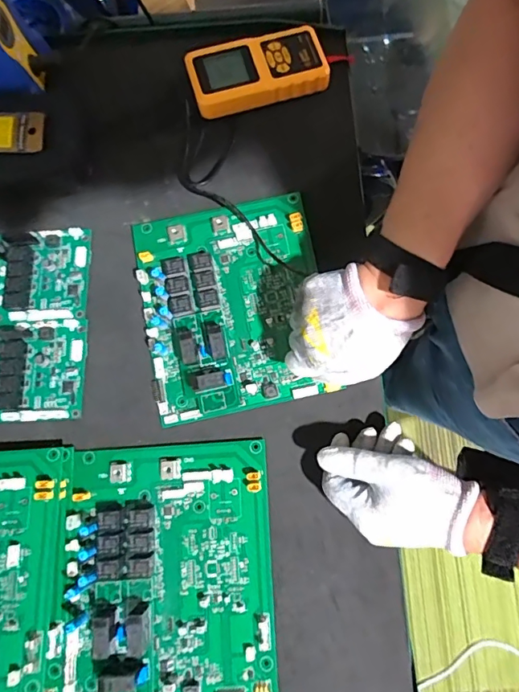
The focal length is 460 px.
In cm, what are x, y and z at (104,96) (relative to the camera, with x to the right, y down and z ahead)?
(-16.2, -26.2, 48.1)

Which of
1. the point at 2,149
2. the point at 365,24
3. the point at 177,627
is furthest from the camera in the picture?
the point at 365,24

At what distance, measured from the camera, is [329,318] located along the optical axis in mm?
347

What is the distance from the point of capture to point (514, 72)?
0.908 ft

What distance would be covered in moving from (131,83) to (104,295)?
23.2 cm

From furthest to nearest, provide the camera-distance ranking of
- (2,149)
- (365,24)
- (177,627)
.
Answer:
(365,24) > (2,149) > (177,627)

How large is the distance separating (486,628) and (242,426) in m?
1.142

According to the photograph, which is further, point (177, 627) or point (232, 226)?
point (232, 226)

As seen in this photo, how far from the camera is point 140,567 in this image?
0.402m

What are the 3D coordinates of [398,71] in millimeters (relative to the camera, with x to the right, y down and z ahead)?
(300, -593, 949)

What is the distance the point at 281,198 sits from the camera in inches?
18.12

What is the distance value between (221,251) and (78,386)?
186mm

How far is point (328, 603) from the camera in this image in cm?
39.9

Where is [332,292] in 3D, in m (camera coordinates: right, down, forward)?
(0.057, -0.041, 0.352)

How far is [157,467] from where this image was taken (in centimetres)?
42.7

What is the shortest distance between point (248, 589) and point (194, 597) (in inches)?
1.82

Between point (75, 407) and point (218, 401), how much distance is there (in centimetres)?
13.4

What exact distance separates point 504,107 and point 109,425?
40.7 centimetres

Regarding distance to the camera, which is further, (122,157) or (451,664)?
(451,664)

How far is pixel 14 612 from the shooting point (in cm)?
39.2

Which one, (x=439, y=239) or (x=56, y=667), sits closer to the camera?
(x=439, y=239)

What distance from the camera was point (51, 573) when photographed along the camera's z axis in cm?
41.1

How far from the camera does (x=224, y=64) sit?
0.466m
